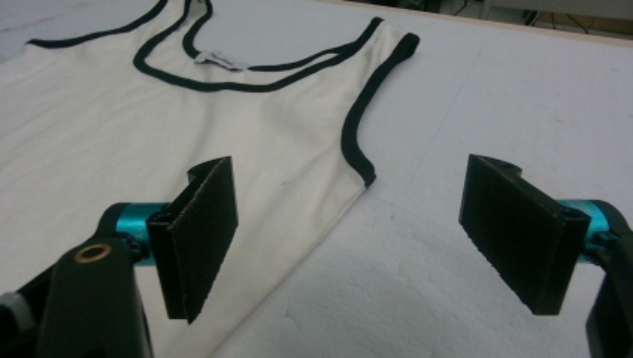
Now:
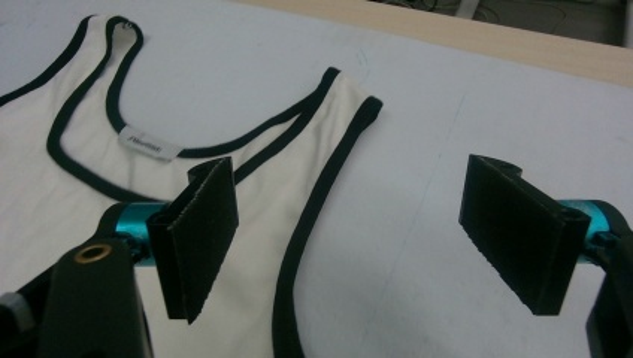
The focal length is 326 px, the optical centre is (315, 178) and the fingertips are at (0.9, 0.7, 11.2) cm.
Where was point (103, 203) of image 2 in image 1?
[185, 93]
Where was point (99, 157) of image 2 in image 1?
[178, 70]
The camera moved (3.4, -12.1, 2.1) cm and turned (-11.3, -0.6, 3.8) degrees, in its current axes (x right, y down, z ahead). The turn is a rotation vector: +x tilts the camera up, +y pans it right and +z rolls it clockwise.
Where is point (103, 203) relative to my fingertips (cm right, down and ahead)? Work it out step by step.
Same point in image 1: (185, 93)
Lens distortion: small
Corrected for the turn = (185, 93) rotated by (11.3, 0.6, -3.8) degrees = (172, 30)
Shift in y = 30 - 203 = -173 px
Pixels from centre = 30 - 178 = -148 px
Depth = (focal length * move down - pixels from centre * move ahead) / shift = (326 * (-12.1) - (-148) * 2.1) / (-173) = (-3944.6 - (-310.8)) / (-173) = -3633.8 / (-173) = 21.0 cm
Right of the camera = (x - centre x) * depth / focal length = (103 - 315) * 21.0 / 326 = -13.7 cm
Down from the camera = (y - centre y) * depth / focal length = (203 - 178) * 21.0 / 326 = 1.6 cm
Offset = (right, down, depth) - fingertips = (-13.7, 1.6, 21.0) - (0.9, 0.7, 11.2) = (-14.6, 0.9, 9.8) cm
Would the fingertips close on that exact spot? no
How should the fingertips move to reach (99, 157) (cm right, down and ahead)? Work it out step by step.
Same point in image 1: (178, 70)
Lens distortion: small
Corrected for the turn = (178, 70) rotated by (11.3, 0.6, -3.8) degrees = (160, 4)
Shift in y = 4 - 157 = -153 px
Pixels from centre = 4 - 178 = -174 px
Depth = (focal length * move down - pixels from centre * move ahead) / shift = (326 * (-12.1) - (-174) * 2.1) / (-153) = (-3944.6 - (-365.4)) / (-153) = -3579.2 / (-153) = 23.4 cm
Right of the camera: about -15.7 cm
Down from the camera: about -1.5 cm
Offset = (right, down, depth) - fingertips = (-15.7, -1.5, 23.4) - (0.9, 0.7, 11.2) = (-16.6, -2.2, 12.2) cm
Would the fingertips close on that exact spot? no
